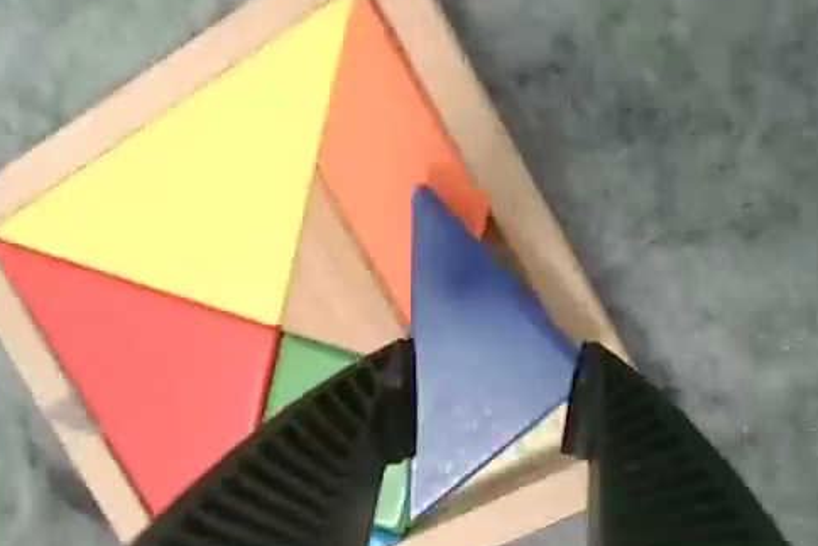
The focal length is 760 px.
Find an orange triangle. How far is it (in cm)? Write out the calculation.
Position in the image: (387, 146)
Edges: (328, 187), (439, 124)
Size in pixels = √((439 - 328)² + (187 - 124)²) = 128 px
Actual size ≈ 2.6 cm
Distance from the camera = focal length · actual size / size in pixels = 760 · 2.6 / 128 = 15.4 cm
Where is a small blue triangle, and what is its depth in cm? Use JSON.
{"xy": [492, 354], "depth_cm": 14.7}
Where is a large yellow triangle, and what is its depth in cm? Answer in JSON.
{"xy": [188, 210], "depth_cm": 15.9}
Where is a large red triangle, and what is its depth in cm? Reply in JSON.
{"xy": [169, 371], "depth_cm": 16.5}
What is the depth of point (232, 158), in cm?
15.6
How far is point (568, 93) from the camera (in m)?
0.150
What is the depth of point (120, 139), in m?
0.161
